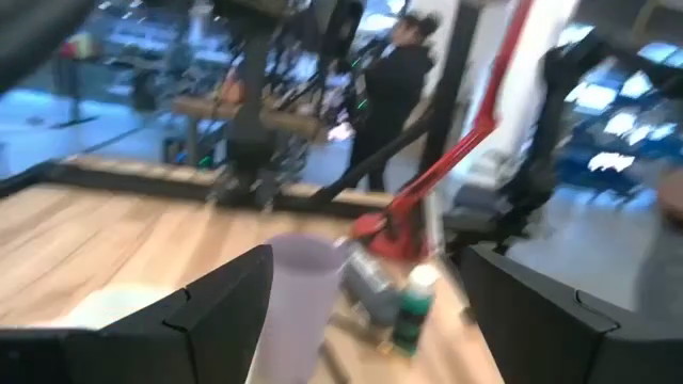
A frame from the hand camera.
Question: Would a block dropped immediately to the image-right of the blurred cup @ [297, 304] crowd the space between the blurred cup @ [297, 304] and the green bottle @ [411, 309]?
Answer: yes

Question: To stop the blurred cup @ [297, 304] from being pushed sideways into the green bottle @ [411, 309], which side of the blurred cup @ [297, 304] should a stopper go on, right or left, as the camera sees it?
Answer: right

